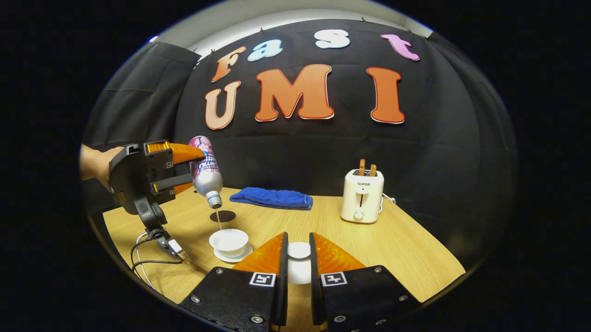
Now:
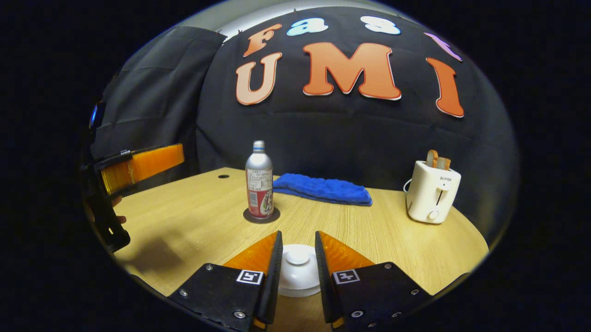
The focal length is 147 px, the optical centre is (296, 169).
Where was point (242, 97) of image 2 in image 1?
[210, 122]
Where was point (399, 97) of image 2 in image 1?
[332, 115]
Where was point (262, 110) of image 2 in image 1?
[226, 135]
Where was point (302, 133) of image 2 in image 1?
[256, 153]
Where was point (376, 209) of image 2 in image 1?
[314, 212]
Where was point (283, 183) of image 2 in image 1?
[241, 195]
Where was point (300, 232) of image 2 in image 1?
[246, 228]
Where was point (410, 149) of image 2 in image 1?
[348, 159]
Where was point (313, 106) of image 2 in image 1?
[264, 131]
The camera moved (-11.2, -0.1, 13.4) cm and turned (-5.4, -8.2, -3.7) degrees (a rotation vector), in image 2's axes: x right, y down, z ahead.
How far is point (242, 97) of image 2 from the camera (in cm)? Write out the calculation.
In image 1: (210, 122)
Lens distortion: too large to triangulate
Depth by eye: about 64.0 cm
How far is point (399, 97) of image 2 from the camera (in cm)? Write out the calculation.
In image 1: (332, 115)
Lens distortion: too large to triangulate
Depth by eye: about 35.7 cm
